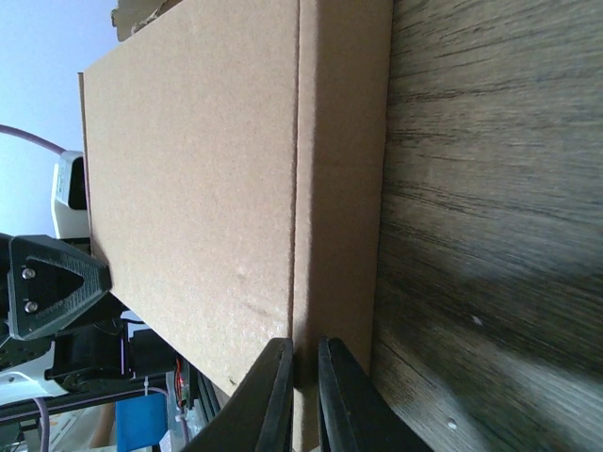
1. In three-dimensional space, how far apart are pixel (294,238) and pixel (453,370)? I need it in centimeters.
Around 4.9 cm.
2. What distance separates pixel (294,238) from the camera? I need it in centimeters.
About 9.2 cm from the camera.
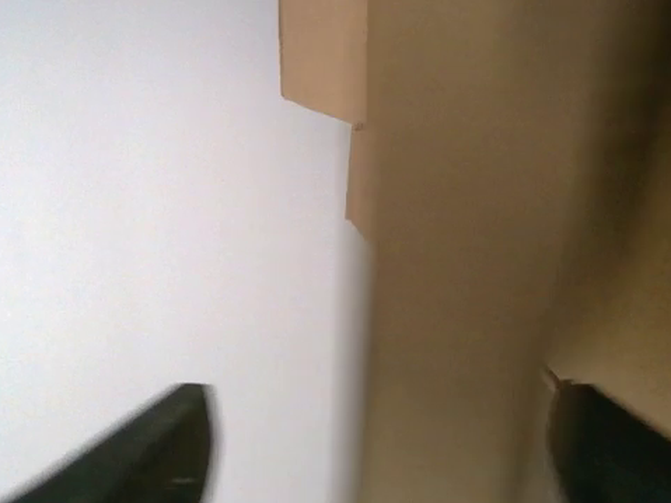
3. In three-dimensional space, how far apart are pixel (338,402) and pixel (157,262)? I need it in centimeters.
Around 24.8 cm.
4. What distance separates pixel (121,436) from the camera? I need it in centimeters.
About 8.5 cm from the camera.
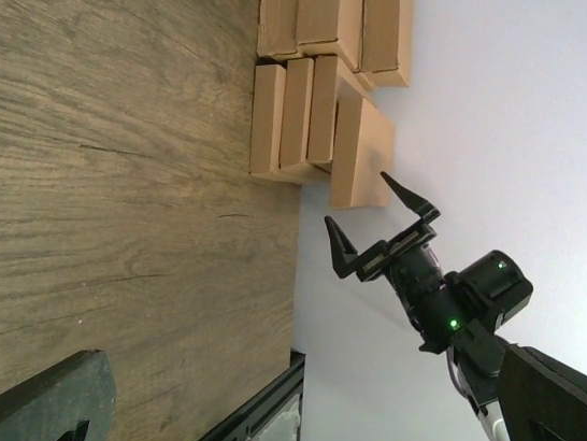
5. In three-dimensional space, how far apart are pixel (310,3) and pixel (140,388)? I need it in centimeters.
Around 45.5 cm.
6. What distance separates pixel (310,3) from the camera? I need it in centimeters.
About 49.9 cm from the camera.
